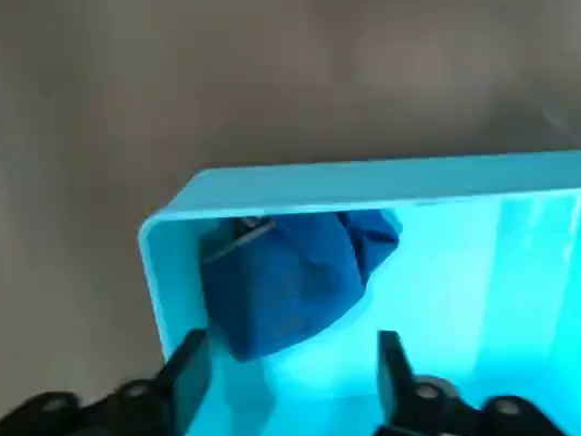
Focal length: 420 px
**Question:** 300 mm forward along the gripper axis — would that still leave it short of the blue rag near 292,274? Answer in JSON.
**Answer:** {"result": false}

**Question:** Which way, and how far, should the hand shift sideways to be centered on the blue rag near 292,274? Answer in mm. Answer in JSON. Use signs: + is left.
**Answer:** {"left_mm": 12}

